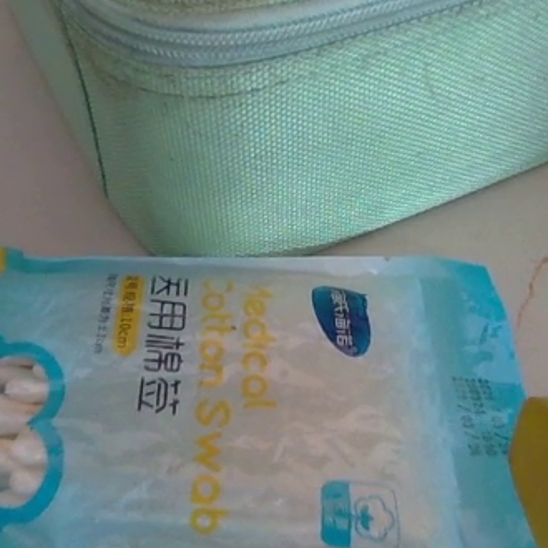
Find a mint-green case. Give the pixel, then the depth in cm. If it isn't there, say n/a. (366, 10), 14.6 cm
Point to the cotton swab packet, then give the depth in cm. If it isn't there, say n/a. (183, 409), 15.8 cm
